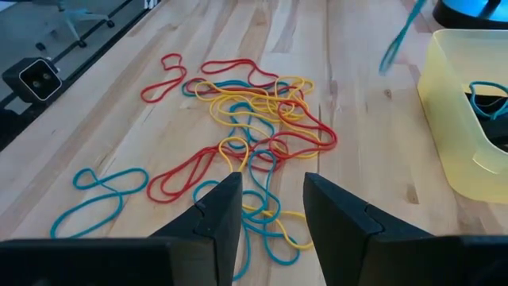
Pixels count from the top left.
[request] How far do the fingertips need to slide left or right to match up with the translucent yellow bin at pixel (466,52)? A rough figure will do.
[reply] Right 24 centimeters
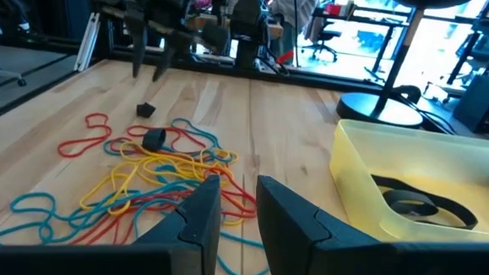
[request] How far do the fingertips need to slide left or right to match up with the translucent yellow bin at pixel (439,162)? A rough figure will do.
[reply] Right 30 centimeters
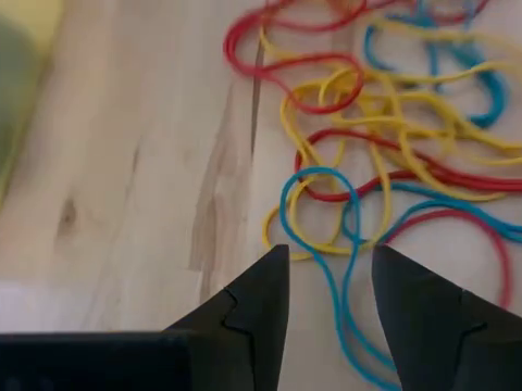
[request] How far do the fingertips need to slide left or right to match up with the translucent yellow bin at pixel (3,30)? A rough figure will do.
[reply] Left 15 centimeters
